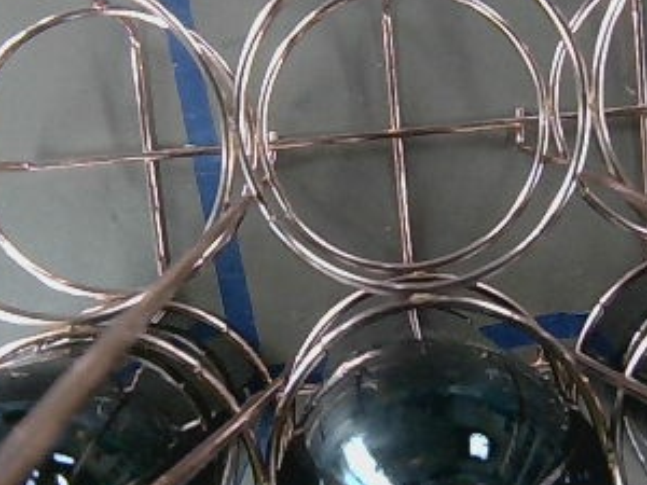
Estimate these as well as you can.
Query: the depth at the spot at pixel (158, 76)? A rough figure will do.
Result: roughly 35 cm
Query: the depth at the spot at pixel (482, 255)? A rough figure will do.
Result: roughly 35 cm
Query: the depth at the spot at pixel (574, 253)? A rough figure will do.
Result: roughly 35 cm
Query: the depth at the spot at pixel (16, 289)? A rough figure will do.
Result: roughly 36 cm
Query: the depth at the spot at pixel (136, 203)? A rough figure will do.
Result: roughly 36 cm
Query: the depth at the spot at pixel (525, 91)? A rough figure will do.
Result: roughly 35 cm
